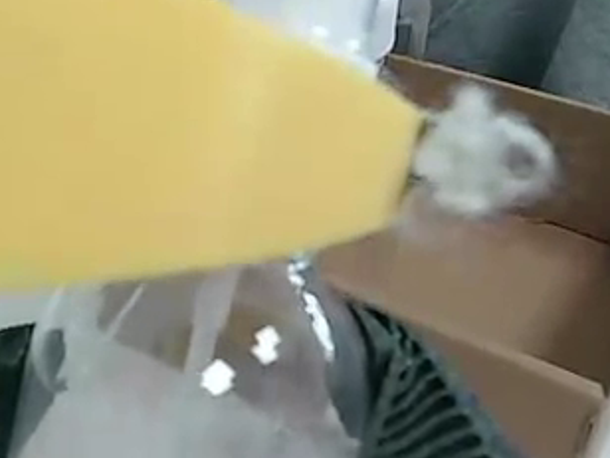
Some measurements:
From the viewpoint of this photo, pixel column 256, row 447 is 11.1 cm away.
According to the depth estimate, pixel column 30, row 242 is 6.0 cm from the camera.
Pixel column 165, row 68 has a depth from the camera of 6.5 cm.
